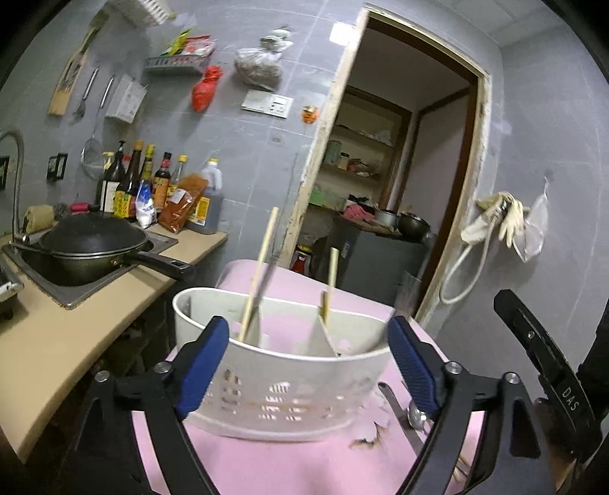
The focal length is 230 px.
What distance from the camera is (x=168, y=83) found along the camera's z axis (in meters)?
0.627

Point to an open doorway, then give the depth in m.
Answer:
(399, 171), 1.916 m

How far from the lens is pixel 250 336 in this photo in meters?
0.174

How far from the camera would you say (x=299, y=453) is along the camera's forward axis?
16.5 cm

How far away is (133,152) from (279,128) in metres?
0.509

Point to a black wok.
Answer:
(91,244)

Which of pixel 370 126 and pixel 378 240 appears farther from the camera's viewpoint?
pixel 370 126

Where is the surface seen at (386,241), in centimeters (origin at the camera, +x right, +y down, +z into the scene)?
(45.4, -8.7, 126.3)

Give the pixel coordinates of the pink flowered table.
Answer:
[266, 465]

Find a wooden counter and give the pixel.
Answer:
[57,343]

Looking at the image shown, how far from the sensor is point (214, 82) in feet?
2.054

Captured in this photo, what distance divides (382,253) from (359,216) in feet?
2.182

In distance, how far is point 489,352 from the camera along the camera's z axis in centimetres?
65.2

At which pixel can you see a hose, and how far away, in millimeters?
(495, 221), 702 millimeters

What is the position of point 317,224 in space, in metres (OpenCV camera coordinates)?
(0.109, -0.304, 2.178)

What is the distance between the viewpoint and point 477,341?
2.420ft

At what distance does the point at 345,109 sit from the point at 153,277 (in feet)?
7.206

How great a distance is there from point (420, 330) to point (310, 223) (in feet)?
5.762

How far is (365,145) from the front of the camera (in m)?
2.013

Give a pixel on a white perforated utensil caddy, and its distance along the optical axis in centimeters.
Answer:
(281, 381), 14.4 centimeters

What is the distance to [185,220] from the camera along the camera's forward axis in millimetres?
678

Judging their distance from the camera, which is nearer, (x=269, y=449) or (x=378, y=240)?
(x=269, y=449)

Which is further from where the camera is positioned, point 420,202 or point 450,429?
point 420,202
